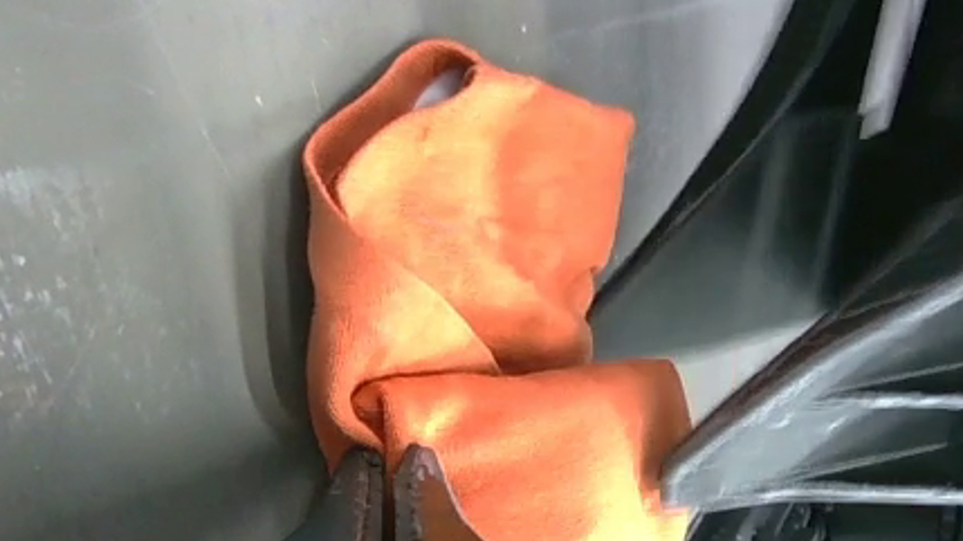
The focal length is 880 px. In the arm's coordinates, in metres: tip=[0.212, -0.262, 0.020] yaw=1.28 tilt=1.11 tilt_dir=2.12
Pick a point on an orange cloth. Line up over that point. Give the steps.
Orange cloth: pixel (465, 209)
Spot straight below the gripper: (337, 458)
Error right in the image ≈ 0.023 m
Error up in the image ≈ 0.045 m
Image right, in the arm's axes = (cos(yaw), sin(yaw)) = (cos(1.28), sin(1.28)) = (0.287, 0.958)
Image up, in the arm's axes = (-sin(yaw), cos(yaw)) = (-0.958, 0.287)
Move = error right × image right + error up × image up = 0.023 × (0.287, 0.958) + 0.045 × (-0.958, 0.287) = (-0.037, 0.035) m
Goal = tip + move = (0.212, -0.262) + (-0.037, 0.035) = (0.175, -0.227) m
Length of the move = √((-0.037)² + 0.035²) = 0.051 m
Lined up before moving (within 0.02 m)? 0.051 ≥ 0.02, so no
